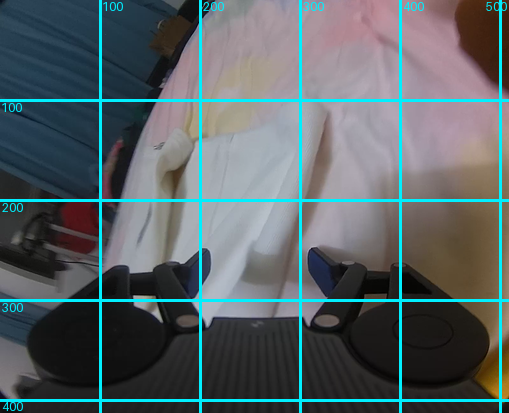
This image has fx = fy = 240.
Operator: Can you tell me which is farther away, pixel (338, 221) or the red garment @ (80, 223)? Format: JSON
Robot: {"estimate": "red garment @ (80, 223)"}
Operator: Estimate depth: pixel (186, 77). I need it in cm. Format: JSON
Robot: {"estimate_cm": 48.4}
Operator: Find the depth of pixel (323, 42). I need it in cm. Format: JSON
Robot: {"estimate_cm": 22.3}
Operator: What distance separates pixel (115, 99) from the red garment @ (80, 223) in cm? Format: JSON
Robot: {"estimate_cm": 93.6}
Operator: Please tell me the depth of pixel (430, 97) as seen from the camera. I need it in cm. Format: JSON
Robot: {"estimate_cm": 13.2}
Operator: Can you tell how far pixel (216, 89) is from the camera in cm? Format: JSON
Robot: {"estimate_cm": 36.8}
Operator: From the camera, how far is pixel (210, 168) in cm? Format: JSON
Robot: {"estimate_cm": 28.9}
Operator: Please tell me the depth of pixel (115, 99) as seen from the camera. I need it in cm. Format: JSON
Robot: {"estimate_cm": 141.5}
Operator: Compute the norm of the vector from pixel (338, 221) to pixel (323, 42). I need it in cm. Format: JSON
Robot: {"estimate_cm": 21.0}
